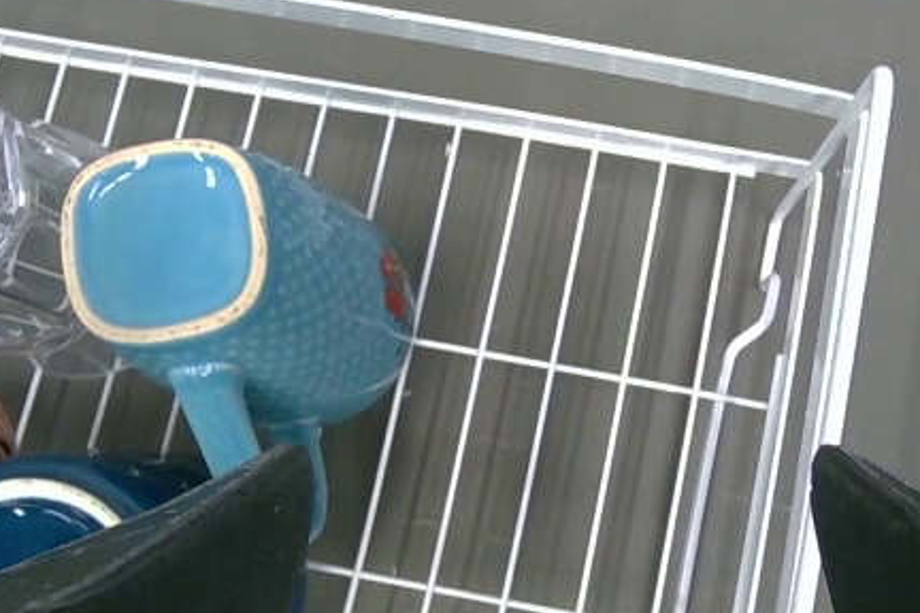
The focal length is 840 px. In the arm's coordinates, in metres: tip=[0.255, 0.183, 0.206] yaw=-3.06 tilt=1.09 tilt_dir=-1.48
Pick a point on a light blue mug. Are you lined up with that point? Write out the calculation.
Light blue mug: pixel (241, 290)
Spot straight below the gripper: (573, 502)
Offset right in the picture: about -0.078 m
Offset up in the picture: about 0.044 m
Picture right, in the arm's axes = (cos(yaw), sin(yaw)) = (cos(-3.06), sin(-3.06)) = (-0.997, -0.082)
Picture up, in the arm's axes = (-sin(yaw), cos(yaw)) = (0.082, -0.997)
Move = offset right * picture right + offset up * picture up = -0.078 * (-0.997, -0.082) + 0.044 * (0.082, -0.997) = (0.081, -0.037) m
New position = tip + move = (0.255, 0.183) + (0.081, -0.037) = (0.336, 0.146) m
Distance to move = sqrt(0.081^2 + (-0.037)^2) = 0.089 m
Lined up (within 0.02 m)? 0.089 >= 0.02, so no
